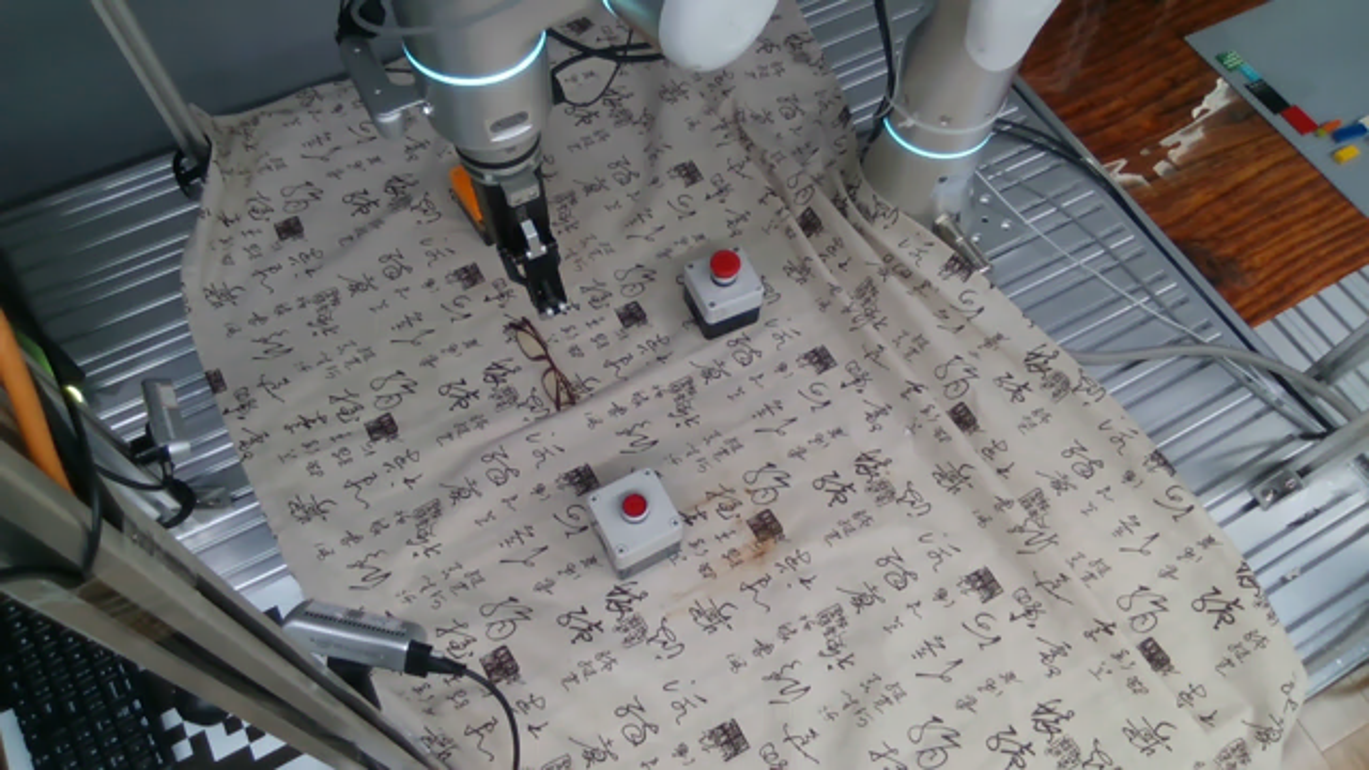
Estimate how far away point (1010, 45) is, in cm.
94.5
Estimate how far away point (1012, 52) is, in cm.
95.9
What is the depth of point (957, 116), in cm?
102.5
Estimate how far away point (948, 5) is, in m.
0.92
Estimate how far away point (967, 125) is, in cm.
103.7
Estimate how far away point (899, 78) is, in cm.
104.2
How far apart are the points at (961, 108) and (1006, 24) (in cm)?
11.7
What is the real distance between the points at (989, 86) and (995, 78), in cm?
1.1
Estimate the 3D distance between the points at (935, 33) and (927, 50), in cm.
2.3
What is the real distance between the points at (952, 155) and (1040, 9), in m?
0.19
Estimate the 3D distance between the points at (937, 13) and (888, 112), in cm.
15.1
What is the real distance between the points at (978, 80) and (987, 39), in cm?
6.0
